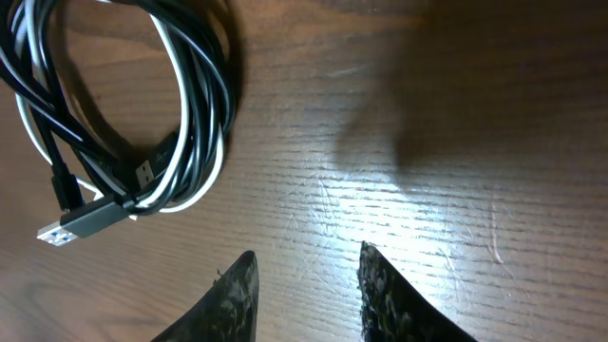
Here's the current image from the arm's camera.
### Compare the depth of the spot at pixel column 83, row 73 and the spot at pixel column 156, row 307. Which is farther?
the spot at pixel column 156, row 307

### Depth estimate for the spot at pixel column 522, row 325, please. Roughly is fine.
12 centimetres

### Need to know the nearer one: the spot at pixel column 182, row 131 or the spot at pixel column 82, row 47.
the spot at pixel column 182, row 131

### Determine the distance from the spot at pixel column 157, row 275 to the spot at pixel column 156, row 307. Roughly is fine.
3 centimetres

### closest to cam between the spot at pixel column 133, row 129 and the spot at pixel column 157, row 275?
the spot at pixel column 133, row 129

### how far away is the spot at pixel column 83, row 73 from the spot at pixel column 522, row 325
Roughly is fine.
24 centimetres

